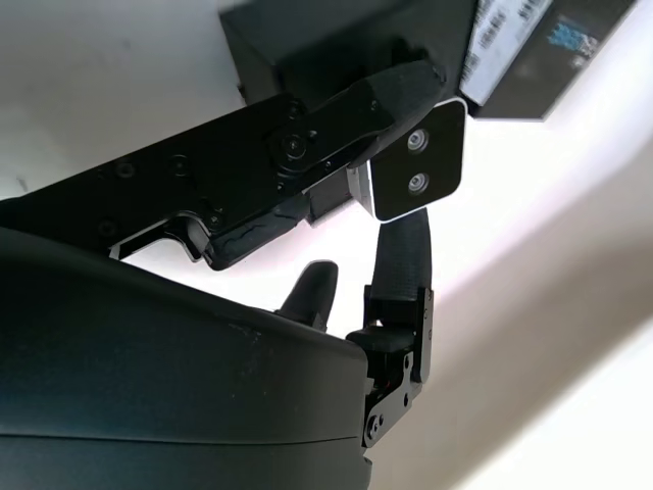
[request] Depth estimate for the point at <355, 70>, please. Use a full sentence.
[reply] From where the picture was taken, the point at <355, 70> is about 5.4 inches away.
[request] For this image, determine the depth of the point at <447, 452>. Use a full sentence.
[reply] The photo places the point at <447, 452> at a depth of 24.5 inches.
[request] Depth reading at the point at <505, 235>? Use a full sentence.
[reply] The range from the camera to the point at <505, 235> is 26.0 inches.
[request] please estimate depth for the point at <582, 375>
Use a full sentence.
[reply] Along the camera's viewing axis, the point at <582, 375> is 28.2 inches out.
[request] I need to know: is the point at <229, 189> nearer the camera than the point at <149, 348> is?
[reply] No
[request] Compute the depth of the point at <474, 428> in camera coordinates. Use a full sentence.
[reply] The point at <474, 428> is at a depth of 25.9 inches.
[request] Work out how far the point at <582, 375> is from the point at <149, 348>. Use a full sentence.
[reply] A string stretched from the point at <582, 375> to the point at <149, 348> would measure 33.2 inches.
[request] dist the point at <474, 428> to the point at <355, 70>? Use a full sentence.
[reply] The 3D distance between the point at <474, 428> and the point at <355, 70> comes to 26.4 inches.
